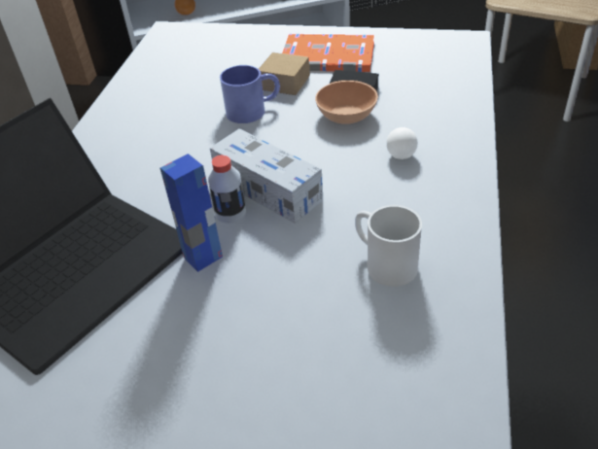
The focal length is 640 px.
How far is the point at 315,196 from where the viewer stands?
1.07 metres

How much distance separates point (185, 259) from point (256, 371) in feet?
0.81

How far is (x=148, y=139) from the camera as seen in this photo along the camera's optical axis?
49.85 inches

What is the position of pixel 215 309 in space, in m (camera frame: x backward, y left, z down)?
(-0.938, 0.122, 0.124)

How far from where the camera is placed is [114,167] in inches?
47.48

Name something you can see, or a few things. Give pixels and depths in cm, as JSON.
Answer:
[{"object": "box", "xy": [285, 72], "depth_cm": 133.0}, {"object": "bowl", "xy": [346, 101], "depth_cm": 130.3}, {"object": "laptop", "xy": [33, 237], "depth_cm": 104.0}]

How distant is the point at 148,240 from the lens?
1.04 metres

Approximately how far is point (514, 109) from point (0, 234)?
233.1cm

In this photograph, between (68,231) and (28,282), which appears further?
(68,231)

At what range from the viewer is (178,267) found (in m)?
1.00

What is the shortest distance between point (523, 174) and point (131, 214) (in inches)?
71.00

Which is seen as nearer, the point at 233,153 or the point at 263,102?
the point at 233,153

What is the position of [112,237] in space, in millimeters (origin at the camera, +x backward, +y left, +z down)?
(-1046, 305, 21)

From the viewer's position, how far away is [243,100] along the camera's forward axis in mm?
1248

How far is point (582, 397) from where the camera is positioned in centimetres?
176.0

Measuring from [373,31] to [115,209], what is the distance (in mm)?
794

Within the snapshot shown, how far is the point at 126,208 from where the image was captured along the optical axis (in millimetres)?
1099

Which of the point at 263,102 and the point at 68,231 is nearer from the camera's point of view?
the point at 68,231
